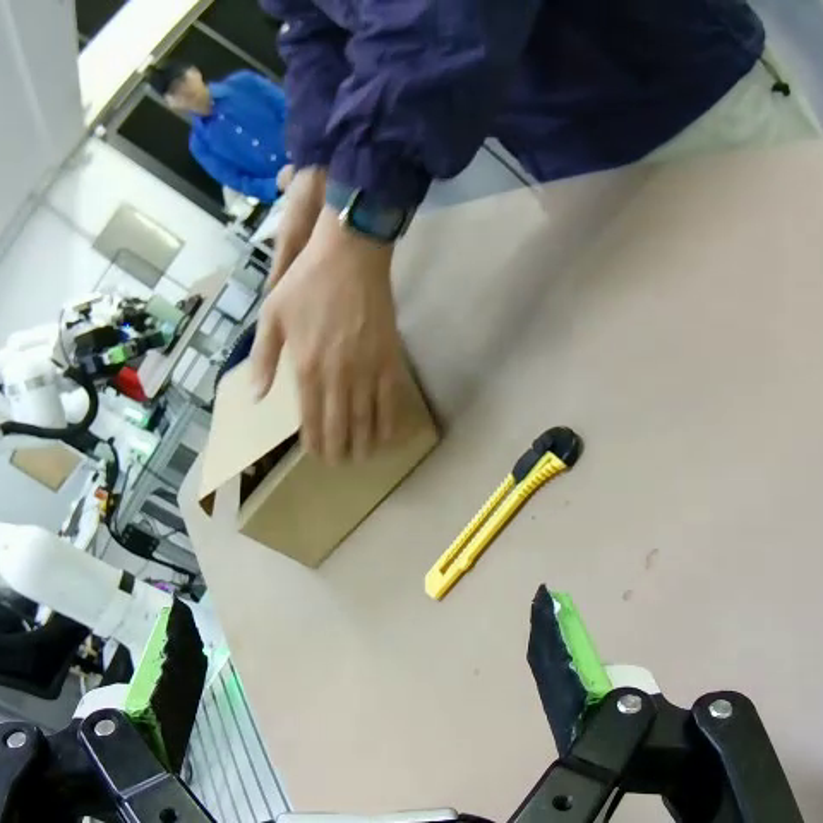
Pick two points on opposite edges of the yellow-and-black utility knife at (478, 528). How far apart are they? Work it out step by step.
True size ≈ 14.8 cm
Edge pixels: (423, 585), (574, 432)
Size in pixels = √((574 − 423)² + (585 − 432)²) = 215 px
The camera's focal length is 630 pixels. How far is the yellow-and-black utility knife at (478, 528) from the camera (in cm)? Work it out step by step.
Distance from the camera = focal length × true size / size in pixels = 630 × 14.8 / 215 = 43.4 cm
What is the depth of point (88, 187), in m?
5.352
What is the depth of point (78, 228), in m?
5.360
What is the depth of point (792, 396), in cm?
26.4
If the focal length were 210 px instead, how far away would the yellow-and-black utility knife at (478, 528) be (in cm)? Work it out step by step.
Distance from the camera = focal length × true size / size in pixels = 210 × 14.8 / 215 = 14.5 cm
